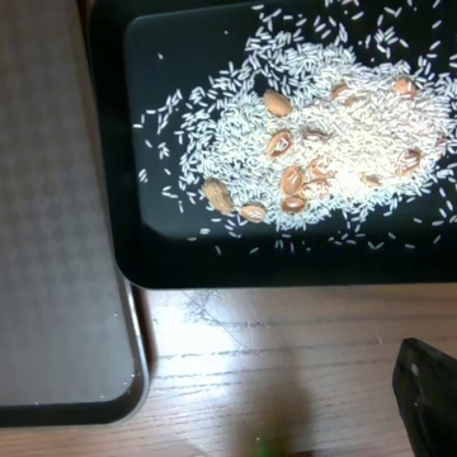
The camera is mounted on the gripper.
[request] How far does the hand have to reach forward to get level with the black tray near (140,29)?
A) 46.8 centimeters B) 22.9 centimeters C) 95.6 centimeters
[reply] B)
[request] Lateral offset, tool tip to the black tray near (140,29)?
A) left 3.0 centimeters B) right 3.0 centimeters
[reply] A)
